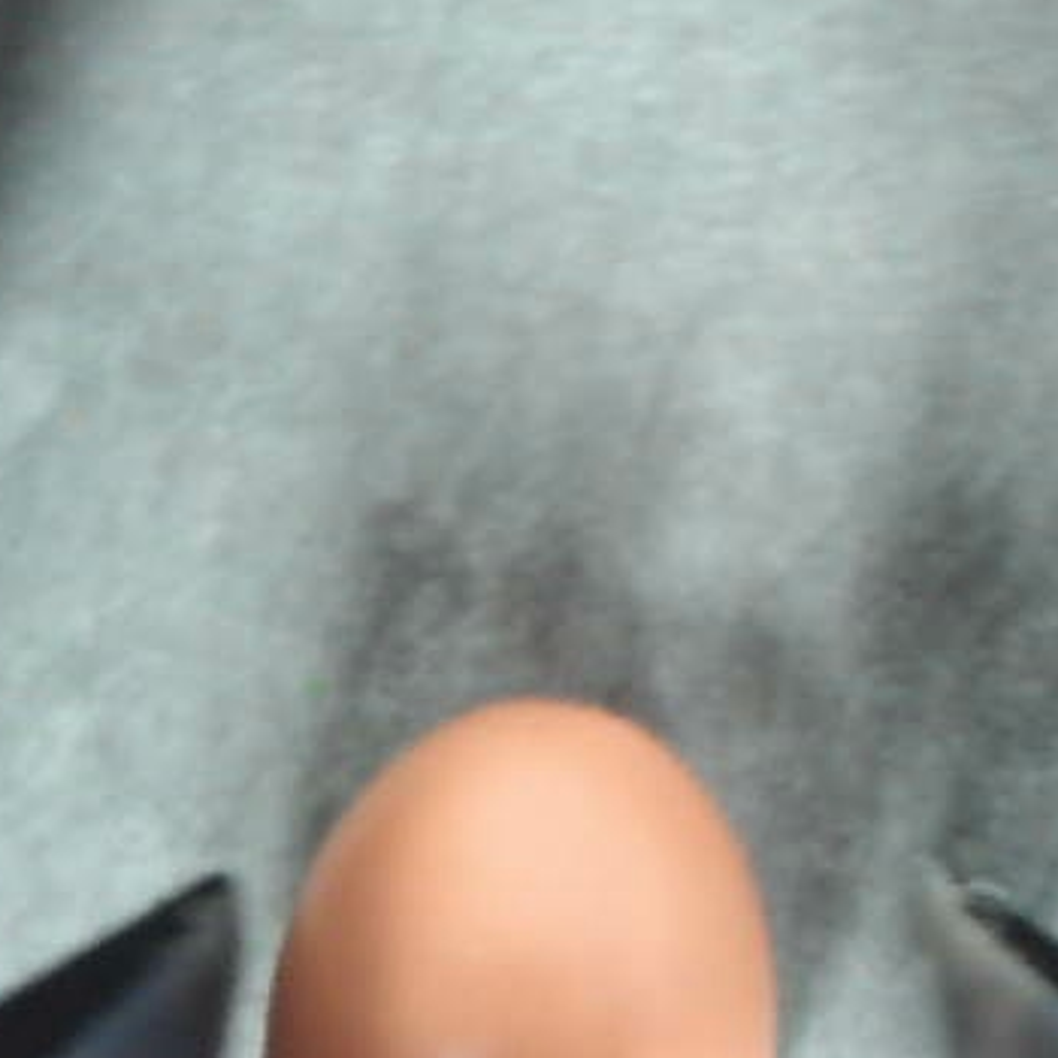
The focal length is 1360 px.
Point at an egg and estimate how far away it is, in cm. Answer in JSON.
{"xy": [515, 1014], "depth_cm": 10.3}
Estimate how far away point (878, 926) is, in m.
0.14
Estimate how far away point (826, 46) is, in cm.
13.2
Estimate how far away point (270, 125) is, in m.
0.14
